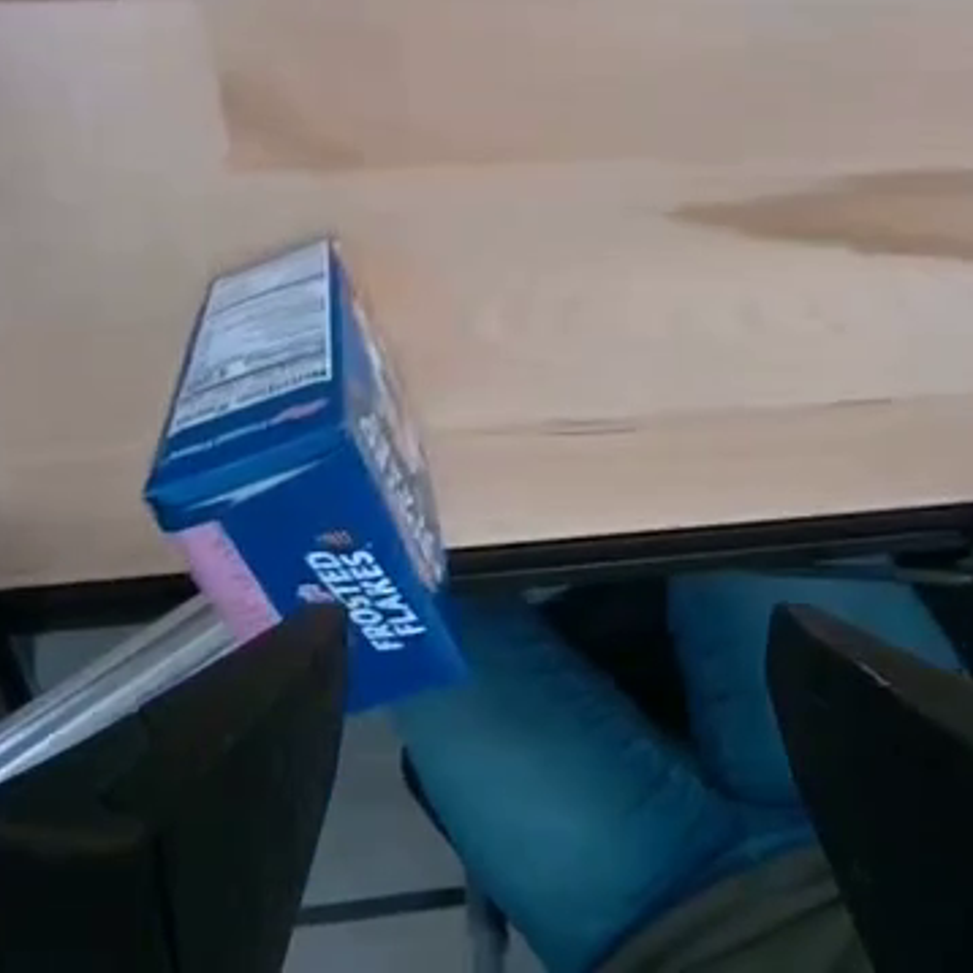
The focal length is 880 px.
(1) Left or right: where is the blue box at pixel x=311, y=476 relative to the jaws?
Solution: Left.
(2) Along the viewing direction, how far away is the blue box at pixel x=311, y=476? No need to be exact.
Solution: 171 mm.
